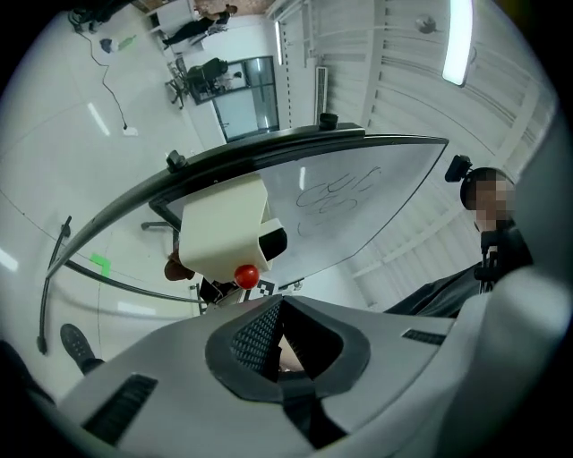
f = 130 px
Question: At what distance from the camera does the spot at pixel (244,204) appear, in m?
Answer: Roughly 0.140 metres from the viewpoint.

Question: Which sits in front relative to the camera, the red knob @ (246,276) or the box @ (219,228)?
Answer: The box is closest.

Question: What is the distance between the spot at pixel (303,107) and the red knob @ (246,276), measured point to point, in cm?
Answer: That's roughly 430.0 centimetres.

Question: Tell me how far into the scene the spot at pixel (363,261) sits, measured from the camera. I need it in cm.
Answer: Depth: 290.5 centimetres.

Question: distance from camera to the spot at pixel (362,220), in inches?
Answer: I'd estimate 19.8 inches.

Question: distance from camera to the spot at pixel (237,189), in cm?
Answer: Its depth is about 15.3 centimetres.

